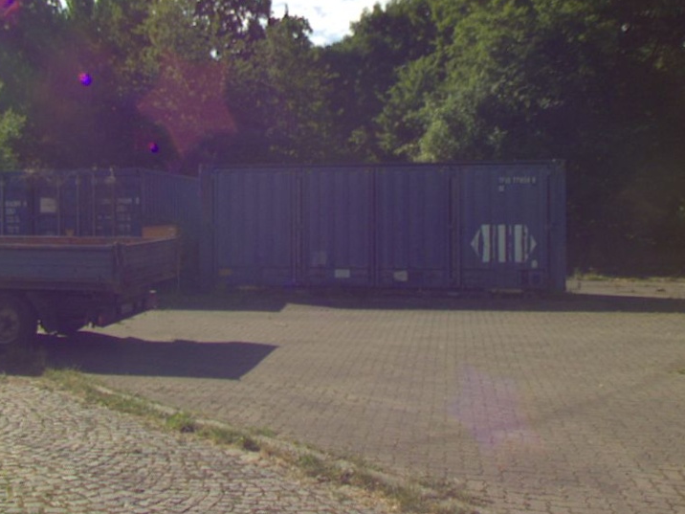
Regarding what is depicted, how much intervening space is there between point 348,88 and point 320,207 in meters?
55.2

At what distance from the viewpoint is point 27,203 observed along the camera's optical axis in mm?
19007

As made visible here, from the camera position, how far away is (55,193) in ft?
62.0

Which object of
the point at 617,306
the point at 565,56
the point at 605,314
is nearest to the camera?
the point at 605,314

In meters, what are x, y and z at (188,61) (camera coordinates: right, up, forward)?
(-7.05, 8.70, 43.00)

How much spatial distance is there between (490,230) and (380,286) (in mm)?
2343

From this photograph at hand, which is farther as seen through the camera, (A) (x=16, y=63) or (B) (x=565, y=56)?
(A) (x=16, y=63)

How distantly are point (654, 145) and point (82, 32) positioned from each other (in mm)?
25004

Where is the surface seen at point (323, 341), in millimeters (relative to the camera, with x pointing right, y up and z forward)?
(-263, -1056, 12452)

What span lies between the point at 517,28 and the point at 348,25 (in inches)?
1526

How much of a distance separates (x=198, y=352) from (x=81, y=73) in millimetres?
28615

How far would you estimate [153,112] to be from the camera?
43.2 meters

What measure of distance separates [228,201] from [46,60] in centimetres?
2289

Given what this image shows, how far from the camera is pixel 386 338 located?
12.8m

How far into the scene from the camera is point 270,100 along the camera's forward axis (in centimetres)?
4537

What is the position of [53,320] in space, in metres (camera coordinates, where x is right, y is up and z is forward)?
(-3.55, -0.75, 11.39)

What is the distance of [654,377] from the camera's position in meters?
9.86

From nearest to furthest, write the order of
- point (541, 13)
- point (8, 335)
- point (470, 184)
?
1. point (8, 335)
2. point (470, 184)
3. point (541, 13)

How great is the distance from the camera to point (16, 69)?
39.4 metres

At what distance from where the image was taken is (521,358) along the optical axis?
436 inches

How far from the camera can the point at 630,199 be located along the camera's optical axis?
36338 millimetres

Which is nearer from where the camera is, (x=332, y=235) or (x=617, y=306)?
(x=617, y=306)

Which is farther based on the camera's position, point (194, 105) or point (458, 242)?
point (194, 105)
